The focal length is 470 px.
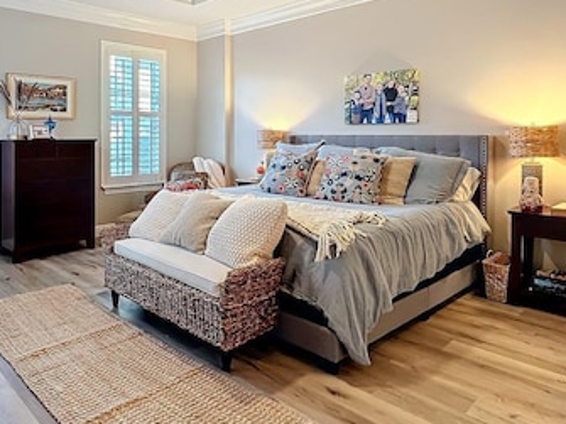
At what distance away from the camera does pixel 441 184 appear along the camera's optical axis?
3.81 m

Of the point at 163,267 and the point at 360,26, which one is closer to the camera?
the point at 163,267

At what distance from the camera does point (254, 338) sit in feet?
8.74

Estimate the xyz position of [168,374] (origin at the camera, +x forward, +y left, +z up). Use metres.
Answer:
(2.52, 0.62, -0.82)

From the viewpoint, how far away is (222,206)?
2959 millimetres

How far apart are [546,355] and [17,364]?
294 centimetres

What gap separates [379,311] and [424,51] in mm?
2613

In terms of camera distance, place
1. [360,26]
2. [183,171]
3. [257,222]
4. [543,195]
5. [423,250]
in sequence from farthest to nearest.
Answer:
[183,171] > [360,26] > [543,195] > [423,250] > [257,222]

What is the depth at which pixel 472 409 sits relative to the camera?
2.45 m

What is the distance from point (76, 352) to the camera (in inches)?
105

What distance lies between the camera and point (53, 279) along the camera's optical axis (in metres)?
3.84

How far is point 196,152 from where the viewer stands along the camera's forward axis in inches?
248

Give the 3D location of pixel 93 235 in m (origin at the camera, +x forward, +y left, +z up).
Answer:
(4.86, 2.06, -0.24)

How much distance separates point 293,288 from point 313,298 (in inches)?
5.5

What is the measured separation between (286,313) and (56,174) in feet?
9.79

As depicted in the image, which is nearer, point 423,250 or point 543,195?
point 423,250

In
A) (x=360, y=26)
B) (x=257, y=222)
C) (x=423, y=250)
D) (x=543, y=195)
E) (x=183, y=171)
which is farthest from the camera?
(x=183, y=171)

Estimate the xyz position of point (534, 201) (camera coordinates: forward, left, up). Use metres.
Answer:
(3.66, -1.75, 0.12)

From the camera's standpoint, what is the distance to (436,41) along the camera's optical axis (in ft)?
13.7

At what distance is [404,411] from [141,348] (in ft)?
4.64

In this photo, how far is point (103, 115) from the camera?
5138 mm

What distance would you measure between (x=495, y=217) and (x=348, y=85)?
5.83ft
